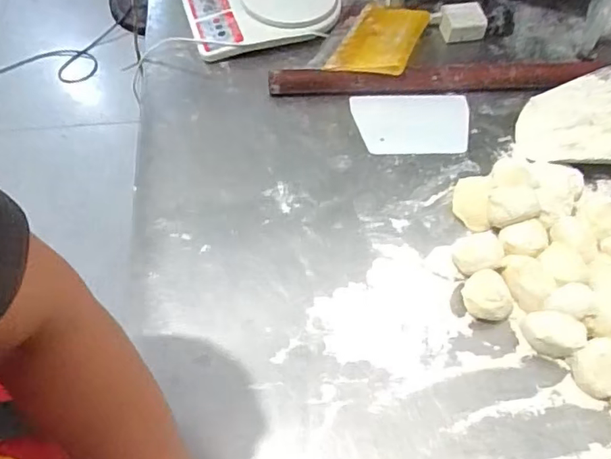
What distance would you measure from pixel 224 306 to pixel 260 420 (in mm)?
126

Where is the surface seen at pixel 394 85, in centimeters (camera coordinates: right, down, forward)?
(11.7, -18.9, 70.0)

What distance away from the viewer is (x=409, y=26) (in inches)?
28.90

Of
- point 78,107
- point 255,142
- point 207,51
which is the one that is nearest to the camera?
point 255,142

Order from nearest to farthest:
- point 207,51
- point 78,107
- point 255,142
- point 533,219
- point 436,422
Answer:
point 436,422
point 533,219
point 255,142
point 207,51
point 78,107

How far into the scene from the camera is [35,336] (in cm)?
30.1

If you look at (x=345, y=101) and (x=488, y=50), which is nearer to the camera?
(x=345, y=101)

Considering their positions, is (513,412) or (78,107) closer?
(513,412)

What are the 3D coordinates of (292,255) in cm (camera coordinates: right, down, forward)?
(-1.5, 3.0, 56.7)

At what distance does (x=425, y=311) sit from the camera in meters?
0.535

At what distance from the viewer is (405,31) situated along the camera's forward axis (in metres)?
0.726

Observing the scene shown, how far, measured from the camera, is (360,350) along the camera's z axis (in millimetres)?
509

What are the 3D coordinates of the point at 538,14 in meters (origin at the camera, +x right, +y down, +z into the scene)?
(0.353, -0.324, 0.816)

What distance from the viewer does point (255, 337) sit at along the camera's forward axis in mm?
517

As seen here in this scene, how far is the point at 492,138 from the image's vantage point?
676 millimetres

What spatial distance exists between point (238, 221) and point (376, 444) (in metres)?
0.286

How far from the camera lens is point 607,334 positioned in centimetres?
49.6

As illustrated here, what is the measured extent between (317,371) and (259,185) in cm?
23.9

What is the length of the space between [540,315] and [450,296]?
0.088 m

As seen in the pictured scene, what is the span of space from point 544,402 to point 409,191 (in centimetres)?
26.7

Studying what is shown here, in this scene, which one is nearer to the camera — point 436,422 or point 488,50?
point 436,422

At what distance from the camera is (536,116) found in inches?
26.08

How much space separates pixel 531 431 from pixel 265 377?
25.4cm
